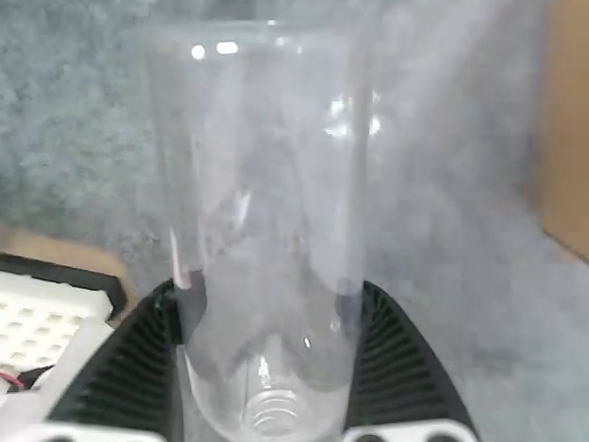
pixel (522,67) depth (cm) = 17
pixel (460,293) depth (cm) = 21
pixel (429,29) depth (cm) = 17
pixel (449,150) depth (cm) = 19
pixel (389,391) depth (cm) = 9
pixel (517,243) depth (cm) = 21
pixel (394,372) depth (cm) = 10
